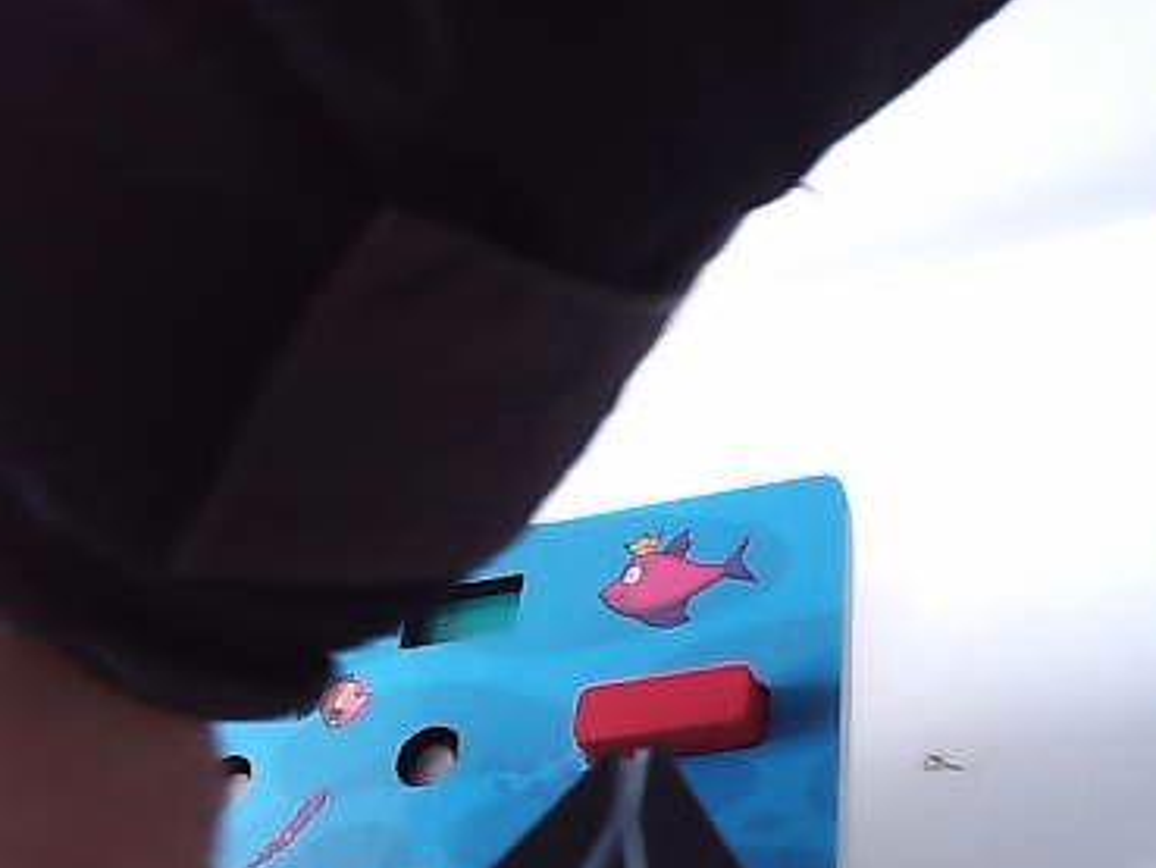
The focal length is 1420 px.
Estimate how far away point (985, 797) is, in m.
0.292
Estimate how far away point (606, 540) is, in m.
0.284
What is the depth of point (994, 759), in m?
0.301
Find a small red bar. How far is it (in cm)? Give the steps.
Pixel: (709, 709)
Endpoints: (573, 730), (768, 700)
Apparent size = √((768 - 573)² + (730 - 700)²) = 197 px
Actual size ≈ 3.5 cm
Depth = focal length × actual size / apparent size = 1420 × 3.5 / 197 = 25.2 cm
